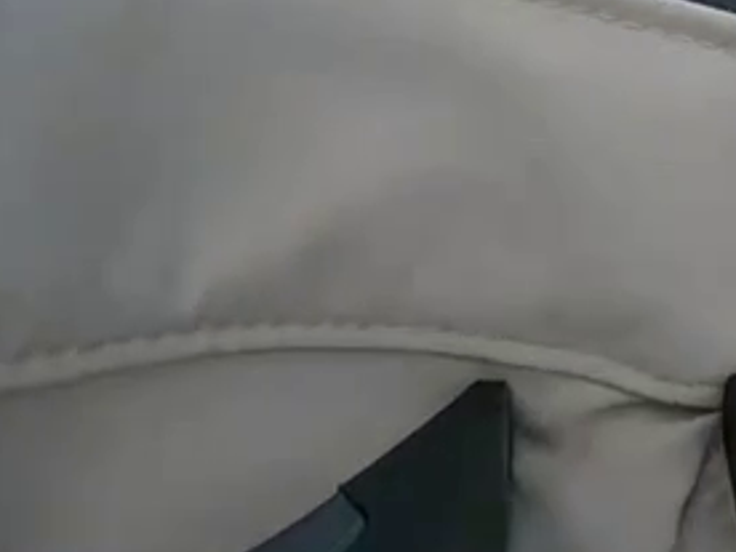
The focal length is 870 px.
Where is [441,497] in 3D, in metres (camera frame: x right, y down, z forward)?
(0.006, 0.018, 0.071)

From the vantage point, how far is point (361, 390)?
0.344 feet

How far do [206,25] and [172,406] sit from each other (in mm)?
43

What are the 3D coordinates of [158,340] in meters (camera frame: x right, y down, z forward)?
(-0.023, 0.007, 0.104)

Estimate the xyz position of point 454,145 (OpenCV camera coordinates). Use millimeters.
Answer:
(10, -15, 100)

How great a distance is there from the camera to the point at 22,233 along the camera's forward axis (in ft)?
0.335

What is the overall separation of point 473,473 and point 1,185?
0.196 ft

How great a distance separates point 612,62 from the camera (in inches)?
3.82

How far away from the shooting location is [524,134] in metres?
0.099

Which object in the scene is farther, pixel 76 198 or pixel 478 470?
pixel 76 198

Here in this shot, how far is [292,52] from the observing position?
0.328 ft

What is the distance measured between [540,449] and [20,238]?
0.203 ft

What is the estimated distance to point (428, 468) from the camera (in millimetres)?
77

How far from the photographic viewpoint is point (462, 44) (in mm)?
98

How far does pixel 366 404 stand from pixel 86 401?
0.031 m

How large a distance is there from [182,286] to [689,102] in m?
0.062

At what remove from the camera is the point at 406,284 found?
0.103 metres

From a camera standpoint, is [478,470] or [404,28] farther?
[404,28]

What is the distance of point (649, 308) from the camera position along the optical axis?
0.323 feet
